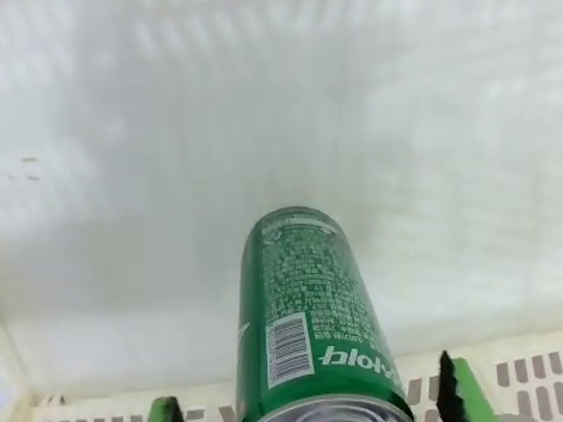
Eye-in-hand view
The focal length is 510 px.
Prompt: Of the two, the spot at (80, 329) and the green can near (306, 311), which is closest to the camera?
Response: green can near (306, 311)

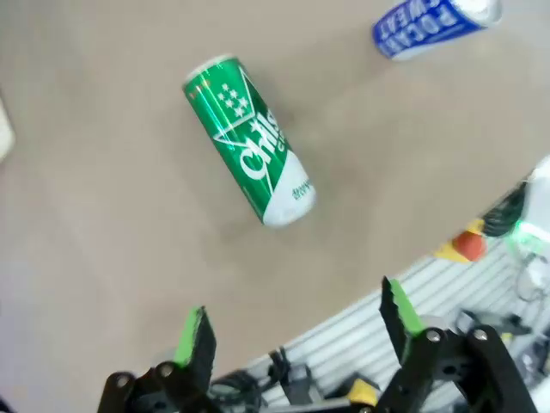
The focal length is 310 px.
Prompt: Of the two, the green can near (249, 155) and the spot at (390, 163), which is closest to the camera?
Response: green can near (249, 155)

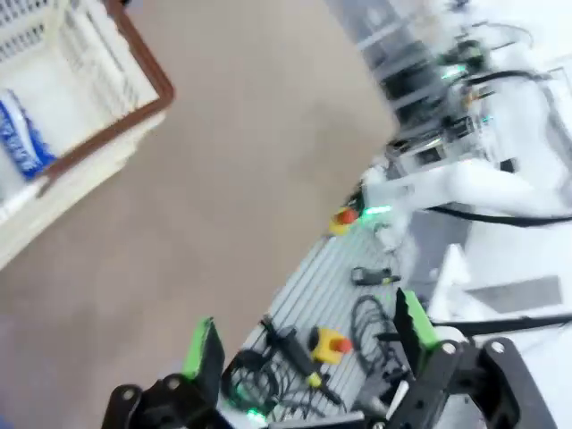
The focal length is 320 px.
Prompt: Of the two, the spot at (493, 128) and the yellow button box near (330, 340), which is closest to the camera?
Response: yellow button box near (330, 340)

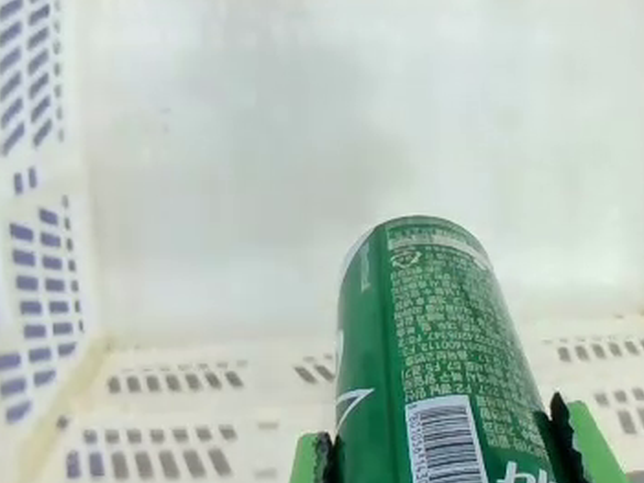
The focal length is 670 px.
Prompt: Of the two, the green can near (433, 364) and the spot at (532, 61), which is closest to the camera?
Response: green can near (433, 364)

